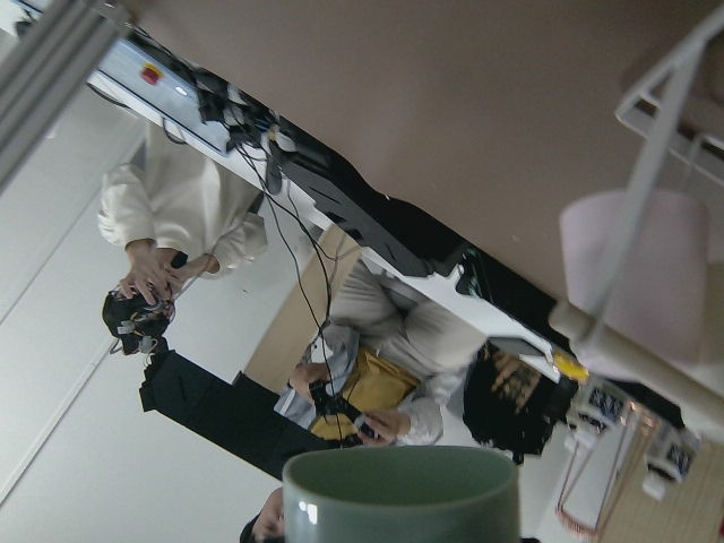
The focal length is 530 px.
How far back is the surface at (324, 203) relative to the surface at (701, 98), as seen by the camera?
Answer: Subtracting the depth of the surface at (701, 98) from that of the surface at (324, 203) gives 43.7 cm.
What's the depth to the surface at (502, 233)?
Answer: The camera is separated from the surface at (502, 233) by 58.6 cm.
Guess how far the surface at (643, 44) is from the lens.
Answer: The surface at (643, 44) is at a depth of 29.2 cm.
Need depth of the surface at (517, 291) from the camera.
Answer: The surface at (517, 291) appears at a camera distance of 66.9 cm.
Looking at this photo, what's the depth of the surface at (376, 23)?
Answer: The surface at (376, 23) appears at a camera distance of 38.8 cm.
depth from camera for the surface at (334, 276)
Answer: From the look of it, the surface at (334, 276) is 121.1 cm from the camera.
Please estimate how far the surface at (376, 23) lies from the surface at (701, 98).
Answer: The estimated distance from the surface at (701, 98) to the surface at (376, 23) is 22.2 cm.
